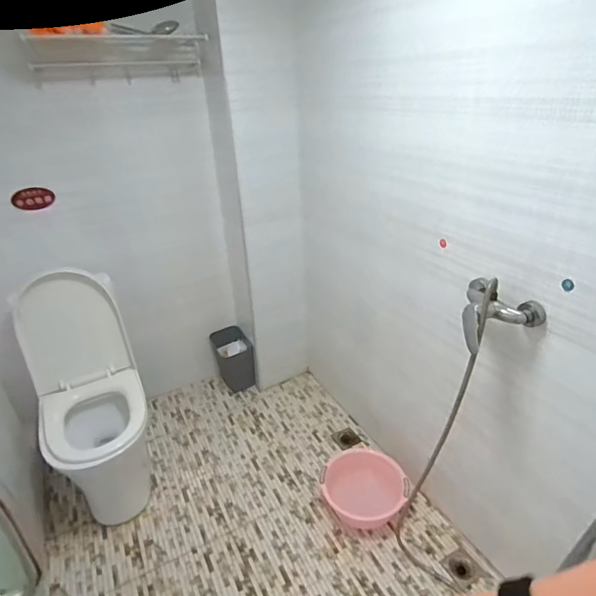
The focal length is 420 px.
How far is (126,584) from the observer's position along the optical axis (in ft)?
4.162

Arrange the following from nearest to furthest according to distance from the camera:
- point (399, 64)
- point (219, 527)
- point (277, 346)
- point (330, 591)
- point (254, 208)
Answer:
1. point (399, 64)
2. point (330, 591)
3. point (219, 527)
4. point (254, 208)
5. point (277, 346)

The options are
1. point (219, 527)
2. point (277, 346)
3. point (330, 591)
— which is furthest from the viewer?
point (277, 346)

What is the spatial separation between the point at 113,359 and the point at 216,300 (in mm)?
580

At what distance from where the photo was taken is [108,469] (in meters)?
1.454

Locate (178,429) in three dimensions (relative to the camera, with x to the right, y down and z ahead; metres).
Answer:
(-0.505, 0.555, 1.788)

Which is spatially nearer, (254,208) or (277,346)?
(254,208)

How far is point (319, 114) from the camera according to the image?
139.3cm

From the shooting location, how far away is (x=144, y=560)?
133.2 centimetres

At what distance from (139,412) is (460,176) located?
4.059 ft

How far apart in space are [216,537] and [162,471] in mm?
347

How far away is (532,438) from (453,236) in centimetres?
55.3

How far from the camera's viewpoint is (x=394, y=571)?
129.6 centimetres

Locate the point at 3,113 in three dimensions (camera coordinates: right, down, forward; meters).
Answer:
(-0.923, -0.577, 1.328)

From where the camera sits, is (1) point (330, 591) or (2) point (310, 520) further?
(2) point (310, 520)

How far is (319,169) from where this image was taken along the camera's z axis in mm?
1531

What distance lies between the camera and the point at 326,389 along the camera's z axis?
6.378ft

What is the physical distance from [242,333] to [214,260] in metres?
0.366

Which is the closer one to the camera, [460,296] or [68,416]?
[460,296]

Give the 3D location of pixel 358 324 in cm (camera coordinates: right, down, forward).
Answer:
(23.5, 10.2, 165.9)

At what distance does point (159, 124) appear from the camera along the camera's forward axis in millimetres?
1615

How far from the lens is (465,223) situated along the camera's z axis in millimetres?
1066

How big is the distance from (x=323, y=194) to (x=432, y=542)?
1.244m
